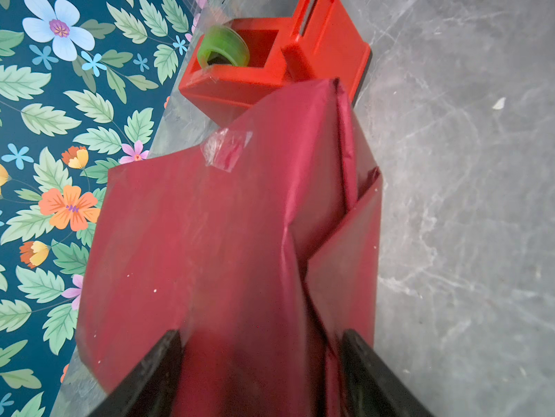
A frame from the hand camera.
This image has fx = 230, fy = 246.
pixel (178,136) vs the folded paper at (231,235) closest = folded paper at (231,235)
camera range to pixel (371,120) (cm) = 16
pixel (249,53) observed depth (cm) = 19
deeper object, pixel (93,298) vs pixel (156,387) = pixel (93,298)
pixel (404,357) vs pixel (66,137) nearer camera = pixel (404,357)
